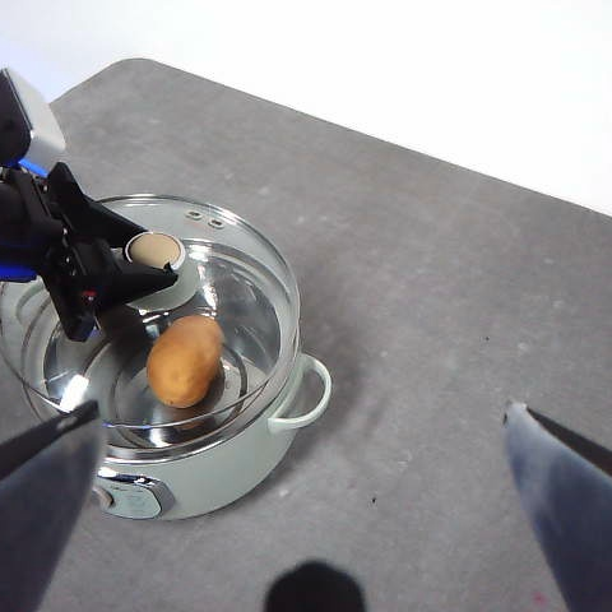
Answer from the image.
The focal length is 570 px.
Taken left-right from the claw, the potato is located four inches to the left.
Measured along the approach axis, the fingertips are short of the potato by fourteen inches.
